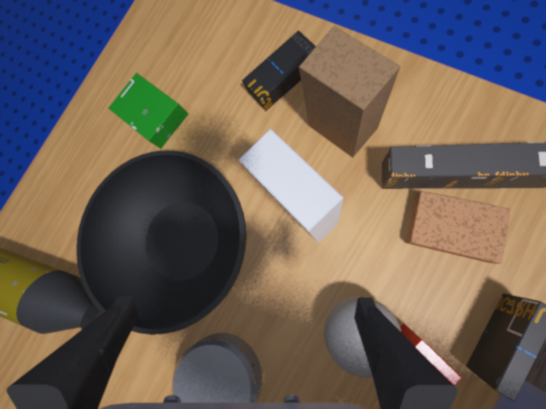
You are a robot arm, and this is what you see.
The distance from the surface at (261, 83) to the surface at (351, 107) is 139 mm.
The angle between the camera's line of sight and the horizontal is 76°.
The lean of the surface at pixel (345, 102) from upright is 1°.
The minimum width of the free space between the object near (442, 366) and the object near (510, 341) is 27 mm.
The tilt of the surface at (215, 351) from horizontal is 0°.
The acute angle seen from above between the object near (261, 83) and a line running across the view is 40°.
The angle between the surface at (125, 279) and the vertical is 46°.
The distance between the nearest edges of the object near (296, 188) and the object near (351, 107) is 61 mm.
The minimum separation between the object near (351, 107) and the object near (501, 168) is 27 mm.
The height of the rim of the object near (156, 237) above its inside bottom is 51 mm.
